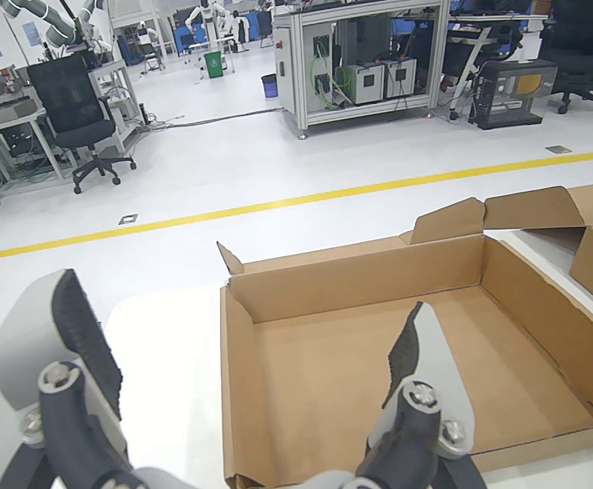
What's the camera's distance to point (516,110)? 282.5 centimeters
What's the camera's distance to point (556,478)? 24.7 centimeters
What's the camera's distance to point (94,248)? 191.2 centimeters
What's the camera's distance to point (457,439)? 8.2 centimeters
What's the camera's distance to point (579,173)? 217.8 centimeters
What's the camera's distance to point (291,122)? 345.3 centimeters
